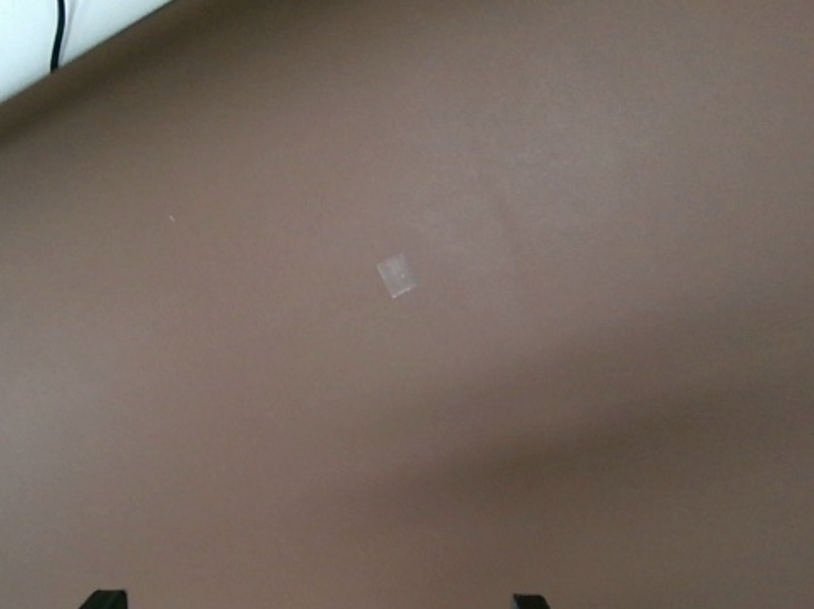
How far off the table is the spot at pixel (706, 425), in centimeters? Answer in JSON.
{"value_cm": 0.0}
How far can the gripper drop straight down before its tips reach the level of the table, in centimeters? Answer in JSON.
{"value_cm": 37.8}
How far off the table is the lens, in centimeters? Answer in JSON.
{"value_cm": 52.3}
